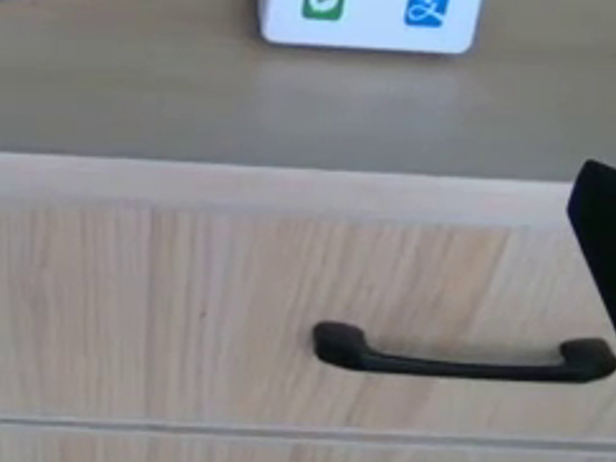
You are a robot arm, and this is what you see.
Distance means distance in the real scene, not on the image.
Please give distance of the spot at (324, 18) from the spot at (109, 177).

13.3 cm or so.

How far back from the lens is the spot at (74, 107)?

Roughly 31.9 cm.

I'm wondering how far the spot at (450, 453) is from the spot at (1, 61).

Best guess: 28.3 cm.

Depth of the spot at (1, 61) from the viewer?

I'd say 34.0 cm.

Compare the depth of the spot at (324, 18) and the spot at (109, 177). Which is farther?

the spot at (324, 18)

